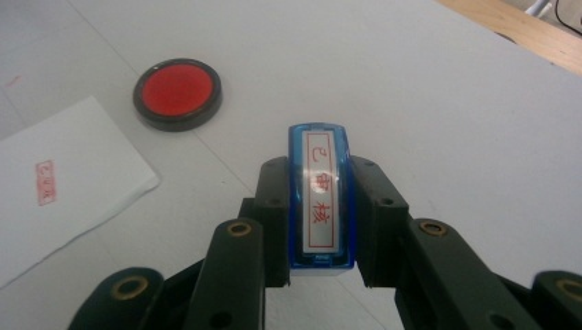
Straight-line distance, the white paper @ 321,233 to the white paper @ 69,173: 197 mm.
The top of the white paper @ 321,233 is 90 mm above the table.
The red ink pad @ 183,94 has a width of 68 mm.
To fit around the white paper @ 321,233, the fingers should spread 13 mm.
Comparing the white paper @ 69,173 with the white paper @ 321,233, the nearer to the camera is the white paper @ 321,233.
